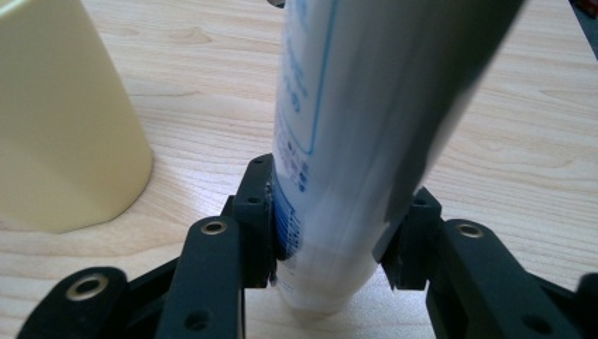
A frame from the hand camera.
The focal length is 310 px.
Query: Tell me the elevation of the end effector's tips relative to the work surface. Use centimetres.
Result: I'd estimate 4.6cm.
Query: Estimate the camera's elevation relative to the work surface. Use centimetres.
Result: The camera is at 14.1cm.
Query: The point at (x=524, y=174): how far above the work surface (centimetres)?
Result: Its height is 0.0cm.
